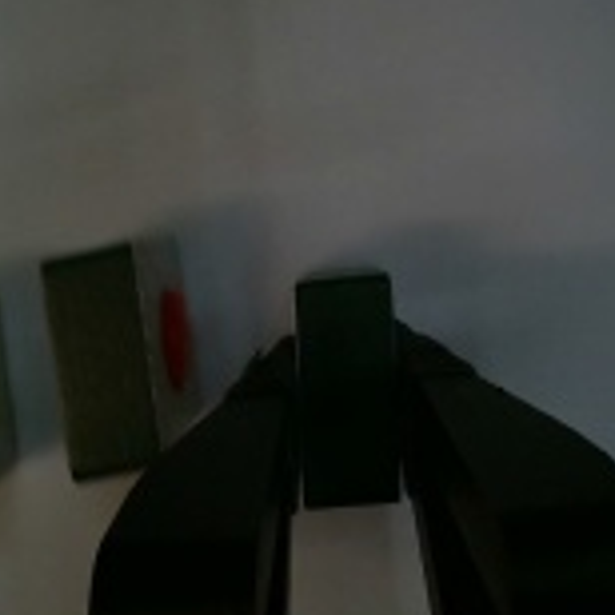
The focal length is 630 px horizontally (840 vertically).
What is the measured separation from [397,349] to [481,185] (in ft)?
0.176

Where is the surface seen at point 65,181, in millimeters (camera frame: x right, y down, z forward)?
(-64, -25, 165)

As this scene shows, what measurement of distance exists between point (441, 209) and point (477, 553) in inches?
3.61

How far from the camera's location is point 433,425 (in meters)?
0.101

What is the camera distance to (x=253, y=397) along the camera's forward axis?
0.110 m

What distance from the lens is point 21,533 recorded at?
0.571 ft

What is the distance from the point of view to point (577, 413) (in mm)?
167

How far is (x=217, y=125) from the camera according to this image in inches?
6.45

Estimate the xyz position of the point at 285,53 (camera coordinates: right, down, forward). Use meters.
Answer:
(-0.006, -0.050, 0.163)

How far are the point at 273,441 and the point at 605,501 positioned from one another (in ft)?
0.152

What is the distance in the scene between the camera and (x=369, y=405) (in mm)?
114

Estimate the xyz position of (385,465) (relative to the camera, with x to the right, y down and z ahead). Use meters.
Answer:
(0.014, 0.022, 0.114)

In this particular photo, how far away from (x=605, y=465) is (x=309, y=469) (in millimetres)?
51

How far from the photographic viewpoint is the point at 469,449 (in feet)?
0.294

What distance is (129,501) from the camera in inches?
3.23

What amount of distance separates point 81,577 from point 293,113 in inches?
4.38

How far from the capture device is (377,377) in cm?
11.6

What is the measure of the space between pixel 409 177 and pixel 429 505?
7.3cm
